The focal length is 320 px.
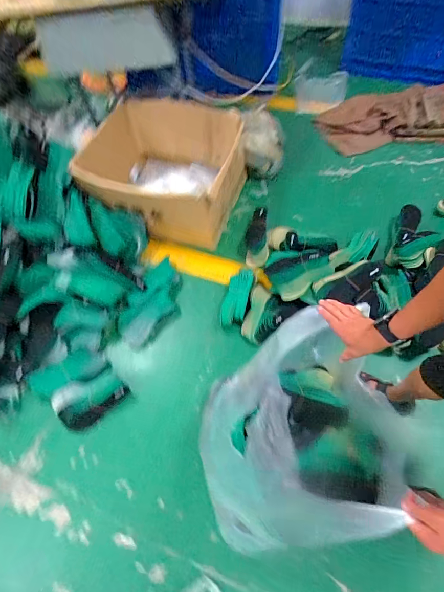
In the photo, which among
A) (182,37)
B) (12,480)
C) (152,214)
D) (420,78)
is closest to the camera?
(12,480)

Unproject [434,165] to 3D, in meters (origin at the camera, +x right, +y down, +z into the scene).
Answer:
(1.120, -0.673, 1.693)

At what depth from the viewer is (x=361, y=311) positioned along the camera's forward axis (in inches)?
27.53

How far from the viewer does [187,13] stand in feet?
7.305

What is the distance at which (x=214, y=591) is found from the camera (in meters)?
0.907

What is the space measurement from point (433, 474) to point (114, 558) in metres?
1.146

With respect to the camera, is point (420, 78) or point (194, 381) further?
point (420, 78)

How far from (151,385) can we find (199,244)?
79.1cm

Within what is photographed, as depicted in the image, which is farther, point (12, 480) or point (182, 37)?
point (182, 37)

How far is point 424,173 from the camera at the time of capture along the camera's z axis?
168.2cm

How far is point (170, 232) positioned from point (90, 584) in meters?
1.487

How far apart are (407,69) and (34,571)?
2933 millimetres

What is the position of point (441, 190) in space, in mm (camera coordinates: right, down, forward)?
(1109, -521, 1611)

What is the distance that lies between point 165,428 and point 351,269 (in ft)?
3.331

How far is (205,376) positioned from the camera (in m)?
1.350

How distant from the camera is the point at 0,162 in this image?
159.5 cm

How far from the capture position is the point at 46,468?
1.174m

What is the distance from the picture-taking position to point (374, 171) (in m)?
1.730

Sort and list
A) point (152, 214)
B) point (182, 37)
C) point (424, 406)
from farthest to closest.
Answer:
point (182, 37)
point (152, 214)
point (424, 406)

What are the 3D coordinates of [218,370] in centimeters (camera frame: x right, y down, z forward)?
(-1.1, 32.6, 134.6)

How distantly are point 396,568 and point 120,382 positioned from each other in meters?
1.196

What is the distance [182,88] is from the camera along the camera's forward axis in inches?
91.49

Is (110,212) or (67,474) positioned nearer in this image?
(67,474)
